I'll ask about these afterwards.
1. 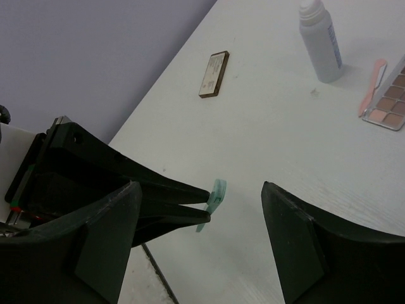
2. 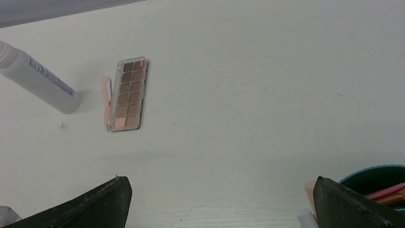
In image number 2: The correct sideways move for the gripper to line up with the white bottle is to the left.
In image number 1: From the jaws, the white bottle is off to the right as seen in the photo.
